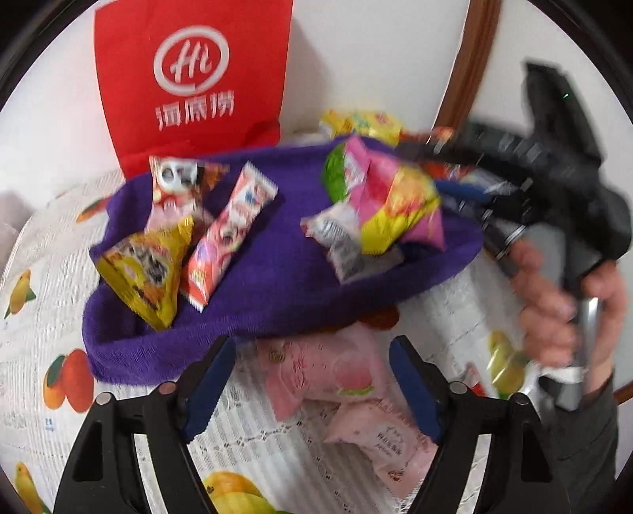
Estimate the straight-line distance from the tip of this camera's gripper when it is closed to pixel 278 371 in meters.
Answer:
0.029

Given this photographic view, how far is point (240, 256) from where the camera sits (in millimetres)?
193

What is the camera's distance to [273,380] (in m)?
0.129

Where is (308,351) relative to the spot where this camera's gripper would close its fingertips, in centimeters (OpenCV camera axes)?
(-0.2, 1.1, 0.8)

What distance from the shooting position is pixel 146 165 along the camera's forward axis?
23.5 centimetres

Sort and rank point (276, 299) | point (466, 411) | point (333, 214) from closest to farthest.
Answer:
point (466, 411) → point (276, 299) → point (333, 214)

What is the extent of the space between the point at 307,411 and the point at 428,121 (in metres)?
0.679

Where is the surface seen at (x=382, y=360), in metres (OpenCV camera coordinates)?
(0.046, 0.058, 0.151)

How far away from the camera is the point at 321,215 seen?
0.211 meters

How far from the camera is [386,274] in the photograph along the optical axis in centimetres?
15.9

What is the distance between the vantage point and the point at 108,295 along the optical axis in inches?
4.84

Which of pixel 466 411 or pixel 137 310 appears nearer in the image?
pixel 466 411

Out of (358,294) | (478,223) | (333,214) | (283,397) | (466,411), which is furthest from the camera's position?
(478,223)

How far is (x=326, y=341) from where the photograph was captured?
14.6cm

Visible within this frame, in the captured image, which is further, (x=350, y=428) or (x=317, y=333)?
(x=317, y=333)

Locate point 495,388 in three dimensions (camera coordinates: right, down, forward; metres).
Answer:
(0.154, 0.096, 0.145)

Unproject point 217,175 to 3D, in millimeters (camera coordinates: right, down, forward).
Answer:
(-84, -88, 191)

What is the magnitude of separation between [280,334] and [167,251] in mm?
95

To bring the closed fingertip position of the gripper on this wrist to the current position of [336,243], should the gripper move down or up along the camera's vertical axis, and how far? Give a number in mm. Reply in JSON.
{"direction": "up", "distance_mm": 59}

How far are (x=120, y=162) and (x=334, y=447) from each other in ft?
1.208

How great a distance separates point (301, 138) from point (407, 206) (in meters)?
0.291

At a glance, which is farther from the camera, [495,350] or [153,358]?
[495,350]

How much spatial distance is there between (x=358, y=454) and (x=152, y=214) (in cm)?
22.7

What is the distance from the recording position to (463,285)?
210mm

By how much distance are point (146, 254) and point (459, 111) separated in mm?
704

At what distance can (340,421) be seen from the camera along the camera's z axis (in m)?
0.116

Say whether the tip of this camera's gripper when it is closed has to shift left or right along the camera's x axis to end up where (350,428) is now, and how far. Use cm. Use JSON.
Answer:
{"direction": "right", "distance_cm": 2.1}
